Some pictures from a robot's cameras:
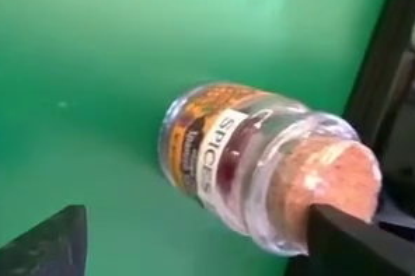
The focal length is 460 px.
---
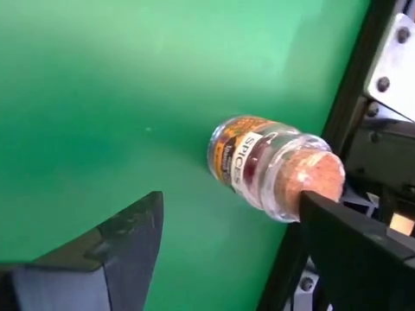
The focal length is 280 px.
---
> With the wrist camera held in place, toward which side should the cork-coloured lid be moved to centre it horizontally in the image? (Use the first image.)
Left.
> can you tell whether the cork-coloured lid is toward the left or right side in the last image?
Right.
